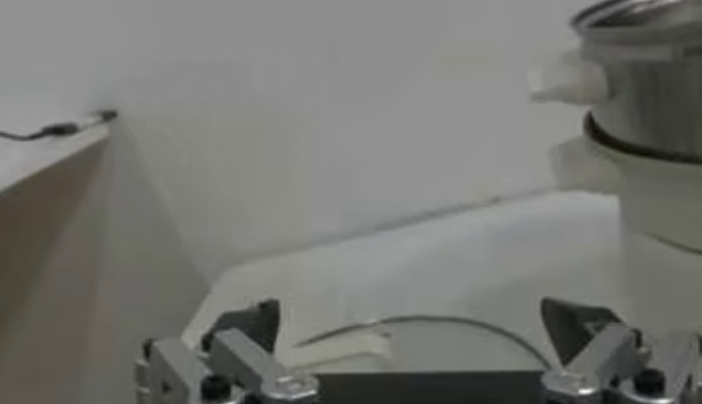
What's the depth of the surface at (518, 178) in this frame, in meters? 0.757m
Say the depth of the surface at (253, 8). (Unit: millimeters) 726mm
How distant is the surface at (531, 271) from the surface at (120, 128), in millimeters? 508mm
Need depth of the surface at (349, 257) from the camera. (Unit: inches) 28.6in
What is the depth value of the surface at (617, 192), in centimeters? 39.1cm
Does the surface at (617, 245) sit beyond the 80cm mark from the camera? no
